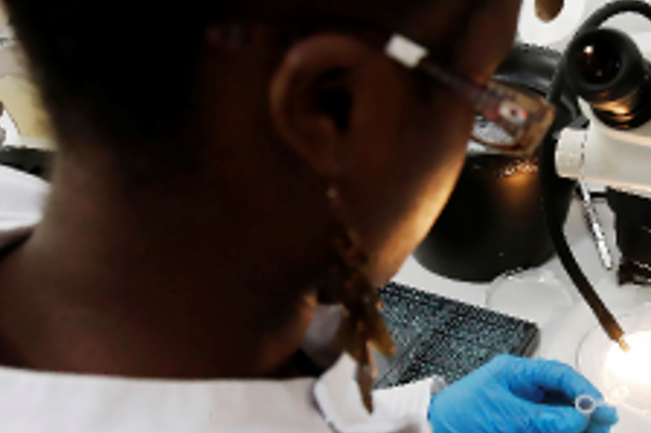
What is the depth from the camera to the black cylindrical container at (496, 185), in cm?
111.9
